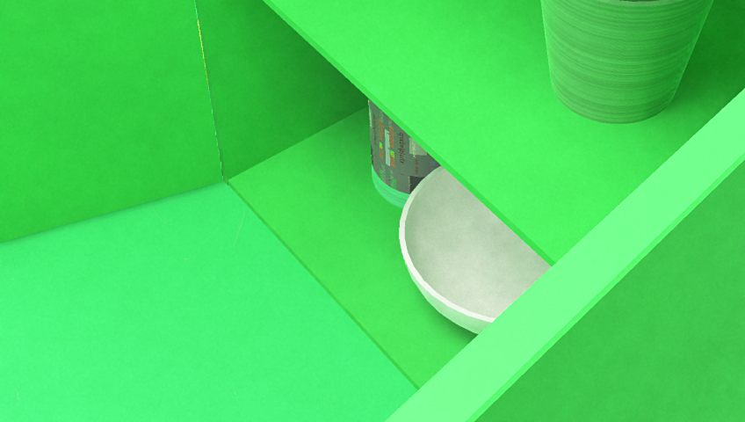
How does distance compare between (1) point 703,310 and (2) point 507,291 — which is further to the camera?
(2) point 507,291

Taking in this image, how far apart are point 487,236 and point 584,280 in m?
0.528

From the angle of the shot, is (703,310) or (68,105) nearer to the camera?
(703,310)

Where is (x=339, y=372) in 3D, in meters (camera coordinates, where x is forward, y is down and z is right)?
(0.791, 0.092, -0.019)

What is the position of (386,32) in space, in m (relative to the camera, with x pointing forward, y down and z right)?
(0.676, -0.087, 0.007)

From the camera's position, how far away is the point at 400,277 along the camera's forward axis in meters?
0.830

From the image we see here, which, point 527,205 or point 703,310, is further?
point 527,205

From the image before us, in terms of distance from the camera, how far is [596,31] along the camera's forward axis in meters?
0.581

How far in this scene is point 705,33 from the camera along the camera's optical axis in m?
0.669

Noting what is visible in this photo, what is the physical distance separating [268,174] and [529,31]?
0.875 feet

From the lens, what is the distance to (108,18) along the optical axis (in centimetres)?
76.8

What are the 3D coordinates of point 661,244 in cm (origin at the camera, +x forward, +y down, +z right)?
(32.5, 0.8, 6.8)

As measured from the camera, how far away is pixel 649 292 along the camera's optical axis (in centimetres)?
33.6

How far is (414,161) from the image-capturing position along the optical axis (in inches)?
32.72

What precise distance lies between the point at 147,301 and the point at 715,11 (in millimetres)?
371

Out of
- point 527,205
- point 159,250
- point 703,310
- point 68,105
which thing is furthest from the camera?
point 159,250

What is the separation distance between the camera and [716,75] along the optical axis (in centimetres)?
64.9

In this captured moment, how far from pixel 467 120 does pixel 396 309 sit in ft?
0.680

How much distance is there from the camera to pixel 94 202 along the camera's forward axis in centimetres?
86.4

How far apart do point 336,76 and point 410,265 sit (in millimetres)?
173

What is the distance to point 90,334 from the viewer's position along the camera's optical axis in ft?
2.671

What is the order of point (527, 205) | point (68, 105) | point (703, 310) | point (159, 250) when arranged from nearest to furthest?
point (703, 310) < point (527, 205) < point (68, 105) < point (159, 250)
